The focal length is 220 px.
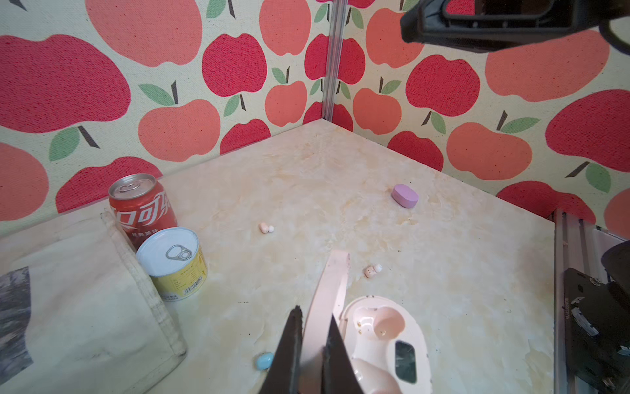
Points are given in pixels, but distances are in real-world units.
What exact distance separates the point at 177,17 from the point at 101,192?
374 mm

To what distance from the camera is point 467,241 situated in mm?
438

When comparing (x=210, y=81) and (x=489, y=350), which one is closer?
(x=489, y=350)

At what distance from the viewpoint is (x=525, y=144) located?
536mm

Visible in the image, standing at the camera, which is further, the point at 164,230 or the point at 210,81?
the point at 210,81

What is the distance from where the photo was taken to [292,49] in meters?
0.674

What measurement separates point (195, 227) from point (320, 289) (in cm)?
38.5

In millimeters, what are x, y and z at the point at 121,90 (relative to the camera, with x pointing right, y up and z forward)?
(-365, 186, 426)

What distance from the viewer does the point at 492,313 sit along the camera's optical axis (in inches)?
13.10

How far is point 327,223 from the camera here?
1.453ft

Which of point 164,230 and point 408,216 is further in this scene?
point 408,216

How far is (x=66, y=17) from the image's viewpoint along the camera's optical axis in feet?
1.127

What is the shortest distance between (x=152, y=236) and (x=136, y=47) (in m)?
0.350

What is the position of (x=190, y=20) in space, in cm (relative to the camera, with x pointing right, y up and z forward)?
(-25.2, 33.8, 46.2)

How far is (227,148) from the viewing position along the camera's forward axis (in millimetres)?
645

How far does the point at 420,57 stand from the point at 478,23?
2.020 feet

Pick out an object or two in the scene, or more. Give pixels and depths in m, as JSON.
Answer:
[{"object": "purple case", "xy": [404, 195], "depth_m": 0.497}]

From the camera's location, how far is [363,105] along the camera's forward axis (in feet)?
2.607
